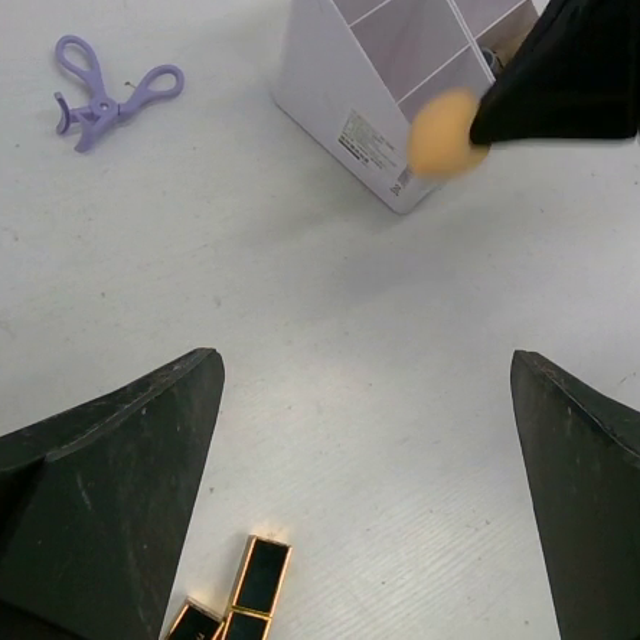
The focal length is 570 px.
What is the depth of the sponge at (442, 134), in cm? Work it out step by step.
Actual span ≈ 4.1 cm
Edges: (435, 99), (452, 177)
Span in pixels = √((452 − 435)² + (177 − 99)²) = 80 px
Depth = focal length × actual span ÷ span in pixels = 570 × 4.1 ÷ 80 = 29.2 cm
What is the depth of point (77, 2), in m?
0.42
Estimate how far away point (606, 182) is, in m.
0.54
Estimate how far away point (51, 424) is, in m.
0.09
